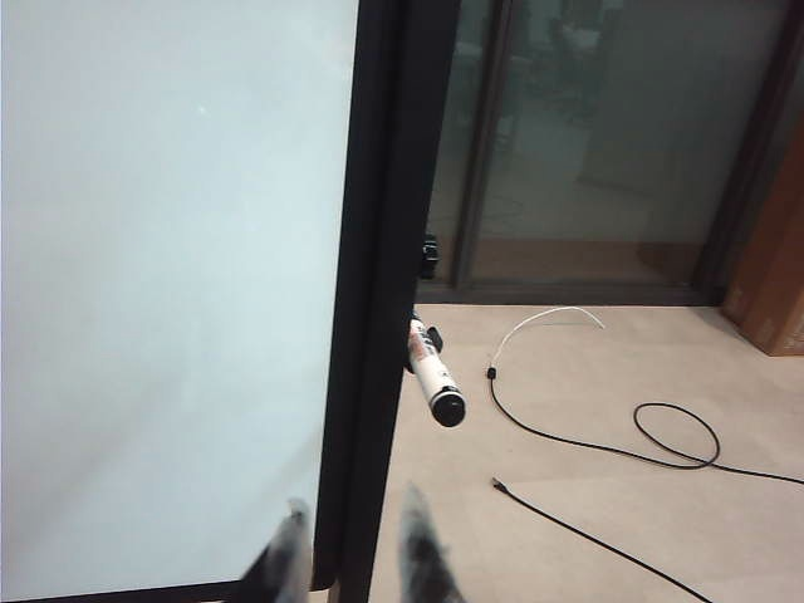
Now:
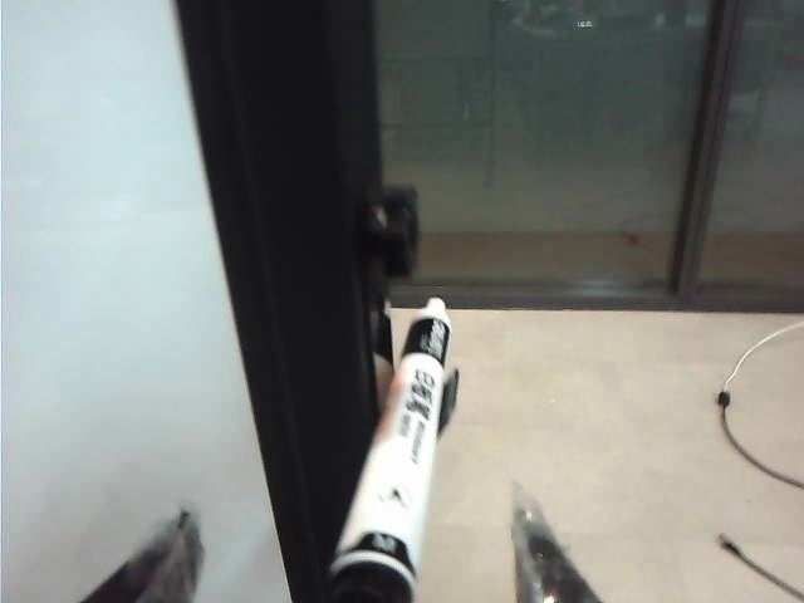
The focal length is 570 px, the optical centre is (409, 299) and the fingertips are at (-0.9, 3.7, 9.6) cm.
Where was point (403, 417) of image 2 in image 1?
[426, 347]
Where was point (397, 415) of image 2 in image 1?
[423, 346]
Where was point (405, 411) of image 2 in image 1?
[425, 344]
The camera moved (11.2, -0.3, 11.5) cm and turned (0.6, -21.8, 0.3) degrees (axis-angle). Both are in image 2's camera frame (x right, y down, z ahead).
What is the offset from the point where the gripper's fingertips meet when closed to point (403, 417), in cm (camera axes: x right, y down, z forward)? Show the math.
Same point in image 1: (426, 347)
Lens distortion: small
With the camera's turn undone = (426, 347) rotated by (-0.6, 21.8, -0.3) degrees = (657, 357)
Parallax in x = 657 - 403 = 254 px
Pixels from centre = 657 - 409 = 248 px
Depth = (focal length * move right - pixels from centre * move ahead) / parallax = (570 * 11.2 - 248 * 11.5) / 254 = (6384 - 2852) / 254 = 3532 / 254 = 13.9 cm
Right of the camera = (x - centre x) * depth / focal length = (403 - 409) * 13.9 / 570 = -0.1 cm
Down from the camera = (y - centre y) * depth / focal length = (417 - 299) * 13.9 / 570 = 2.9 cm
From the fingertips = (right, down, depth) - fingertips = (-0.1, 2.9, 13.9) - (-0.9, 3.7, 9.6) = (0.8, -0.8, 4.3) cm
If I closed now, would that point be between the fingertips? no
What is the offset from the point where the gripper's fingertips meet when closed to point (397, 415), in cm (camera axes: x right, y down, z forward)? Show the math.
Same point in image 1: (423, 346)
Lens distortion: small
With the camera's turn undone = (423, 346) rotated by (-0.6, 21.8, -0.3) degrees = (654, 356)
Parallax in x = 654 - 397 = 257 px
Pixels from centre = 654 - 409 = 245 px
Depth = (focal length * move right - pixels from centre * move ahead) / parallax = (570 * 11.2 - 245 * 11.5) / 257 = (6384 - 2817.5) / 257 = 3566.5 / 257 = 13.9 cm
Right of the camera = (x - centre x) * depth / focal length = (397 - 409) * 13.9 / 570 = -0.3 cm
Down from the camera = (y - centre y) * depth / focal length = (415 - 299) * 13.9 / 570 = 2.8 cm
From the fingertips = (right, down, depth) - fingertips = (-0.3, 2.8, 13.9) - (-0.9, 3.7, 9.6) = (0.6, -0.9, 4.3) cm
If I closed now, would that point be between the fingertips? no
